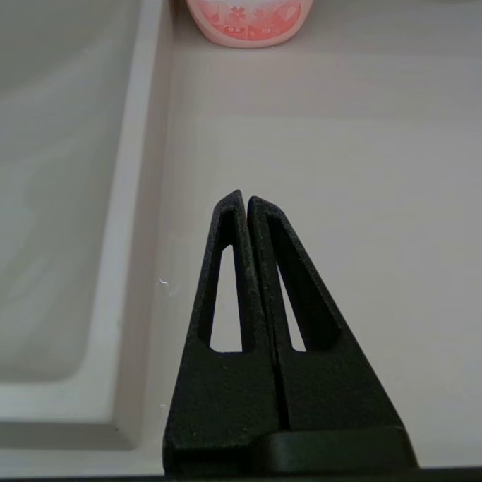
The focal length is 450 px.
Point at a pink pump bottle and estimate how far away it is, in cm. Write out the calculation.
Pixel: (250, 9)
Endpoints: (190, 11), (309, 11)
Size in pixels = 309 - 190 = 119 px
True size ≈ 9.6 cm
Depth = focal length * true size / size in pixels = 450 * 9.6 / 119 = 36.3 cm
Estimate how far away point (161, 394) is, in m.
0.249
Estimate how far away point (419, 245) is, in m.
0.291
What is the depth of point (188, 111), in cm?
35.0
